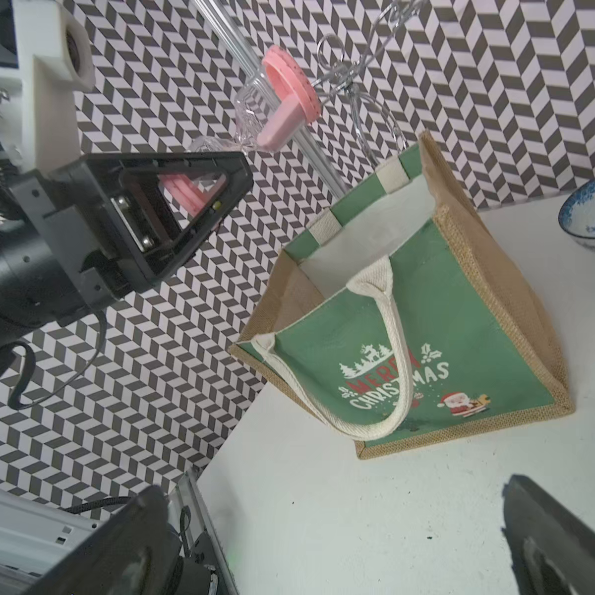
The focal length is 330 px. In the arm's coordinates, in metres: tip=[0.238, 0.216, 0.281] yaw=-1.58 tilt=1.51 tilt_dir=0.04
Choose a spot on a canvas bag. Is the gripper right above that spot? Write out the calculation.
Canvas bag: at (397, 290)
Spot straight below the gripper: below the image
Error right in the image ≈ 0.033 m
Error up in the image ≈ 0.175 m
Image right, in the arm's axes = (cos(yaw), sin(yaw)) = (cos(-1.58), sin(-1.58)) = (-0.009, -1.000)
Image up, in the arm's axes = (-sin(yaw), cos(yaw)) = (1.000, -0.009)
Move = error right · image right + error up · image up = 0.033 · (-0.009, -1.000) + 0.175 · (1.000, -0.009) = (0.175, -0.035) m
Target = tip + move = (0.238, 0.216) + (0.175, -0.035) = (0.413, 0.181) m
Length of the move = √(0.175² + (-0.035)²) = 0.178 m
Lined up (within 0.02 m)? 0.178 ≥ 0.02, so no
